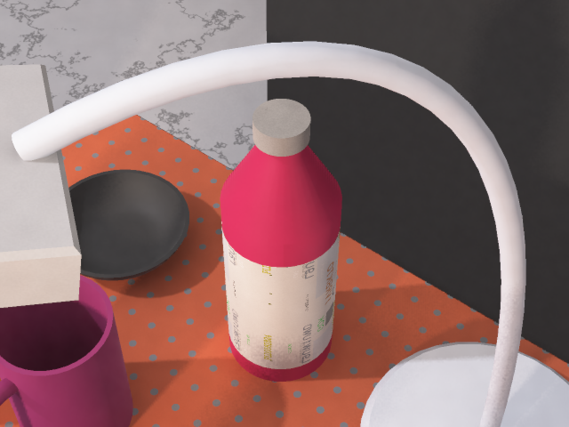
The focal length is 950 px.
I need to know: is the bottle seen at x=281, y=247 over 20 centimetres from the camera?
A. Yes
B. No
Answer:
A
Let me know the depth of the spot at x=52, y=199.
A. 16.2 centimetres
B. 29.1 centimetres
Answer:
B
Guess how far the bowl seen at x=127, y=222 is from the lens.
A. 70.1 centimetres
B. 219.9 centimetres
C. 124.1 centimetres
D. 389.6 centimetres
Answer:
A
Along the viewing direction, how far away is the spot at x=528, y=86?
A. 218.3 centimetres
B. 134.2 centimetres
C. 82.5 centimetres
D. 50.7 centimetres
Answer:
C
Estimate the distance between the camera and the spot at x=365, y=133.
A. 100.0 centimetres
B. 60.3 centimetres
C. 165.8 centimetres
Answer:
A
